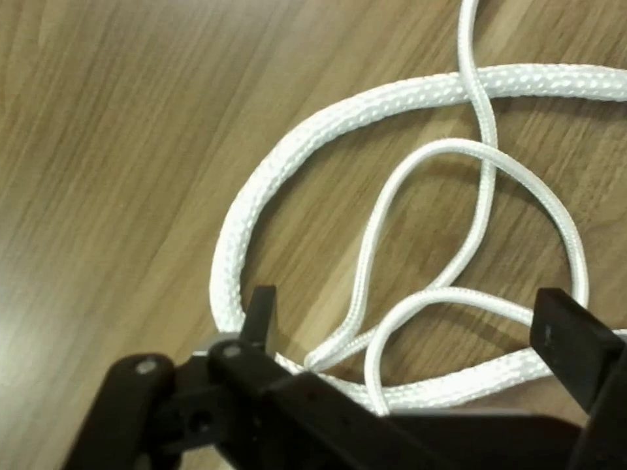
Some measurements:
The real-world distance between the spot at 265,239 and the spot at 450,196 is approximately 8.8 cm.
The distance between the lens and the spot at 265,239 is 22.2 cm.
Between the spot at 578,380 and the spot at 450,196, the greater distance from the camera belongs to the spot at 450,196.
